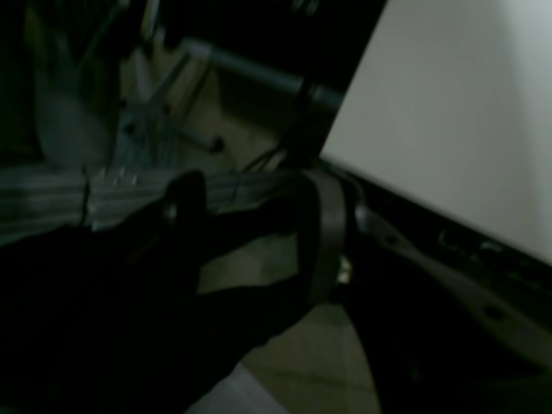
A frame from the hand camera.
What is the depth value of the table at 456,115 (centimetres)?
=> It's about 23.2 cm away.
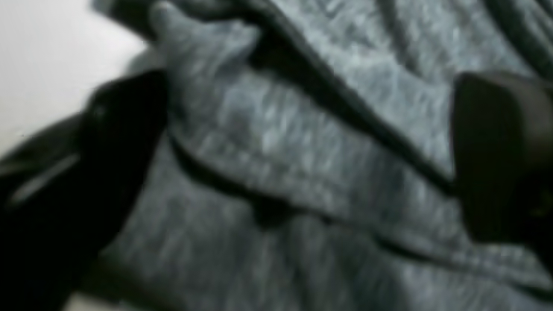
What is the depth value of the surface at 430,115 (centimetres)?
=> It's about 13.2 cm away.
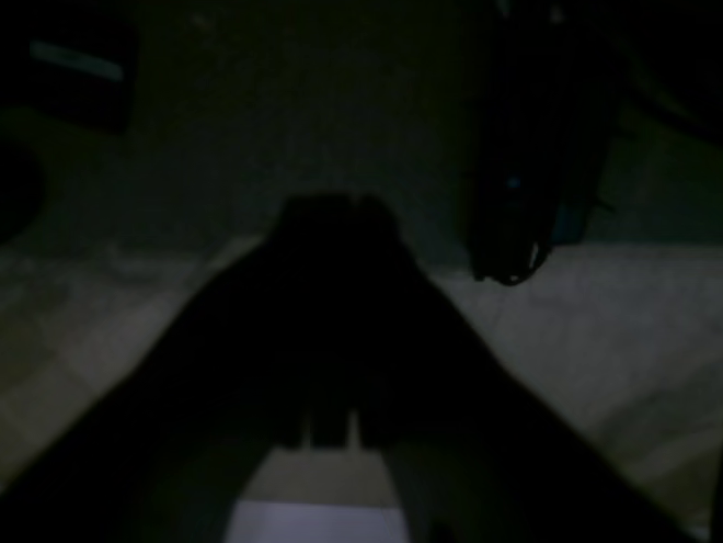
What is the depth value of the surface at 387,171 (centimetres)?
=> It's about 54.4 cm away.
